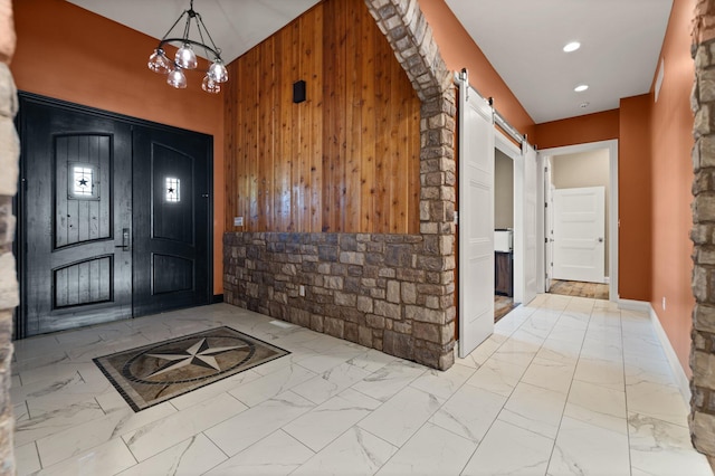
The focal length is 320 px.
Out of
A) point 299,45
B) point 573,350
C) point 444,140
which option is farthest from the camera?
point 299,45

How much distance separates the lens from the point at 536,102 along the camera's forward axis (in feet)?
15.7

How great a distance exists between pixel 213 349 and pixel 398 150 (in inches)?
94.7

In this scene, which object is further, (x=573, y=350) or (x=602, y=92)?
(x=602, y=92)

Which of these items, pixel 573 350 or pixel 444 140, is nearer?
pixel 444 140

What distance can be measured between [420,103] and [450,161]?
1.74 ft

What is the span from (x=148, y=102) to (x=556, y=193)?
25.8ft

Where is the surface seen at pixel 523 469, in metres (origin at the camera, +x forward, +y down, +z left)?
(1.47, 1.06, -0.76)

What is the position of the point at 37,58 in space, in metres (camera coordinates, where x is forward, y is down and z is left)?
(3.24, -1.81, 3.23)

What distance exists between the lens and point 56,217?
335 cm

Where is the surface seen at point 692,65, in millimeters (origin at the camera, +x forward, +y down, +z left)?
(2002, -1076, -2087)

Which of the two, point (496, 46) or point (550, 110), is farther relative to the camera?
point (550, 110)

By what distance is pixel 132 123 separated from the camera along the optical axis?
387 centimetres

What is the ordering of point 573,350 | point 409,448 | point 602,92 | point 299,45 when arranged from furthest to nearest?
point 602,92, point 299,45, point 573,350, point 409,448

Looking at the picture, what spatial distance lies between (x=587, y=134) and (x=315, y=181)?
15.3ft

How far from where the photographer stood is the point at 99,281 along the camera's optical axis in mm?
3654

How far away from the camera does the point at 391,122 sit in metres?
2.77

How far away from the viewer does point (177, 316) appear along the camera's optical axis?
3.96 metres

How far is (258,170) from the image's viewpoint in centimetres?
415

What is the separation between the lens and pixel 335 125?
319 cm

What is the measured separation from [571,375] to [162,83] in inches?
213

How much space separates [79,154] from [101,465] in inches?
132

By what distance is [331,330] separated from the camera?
3236 mm
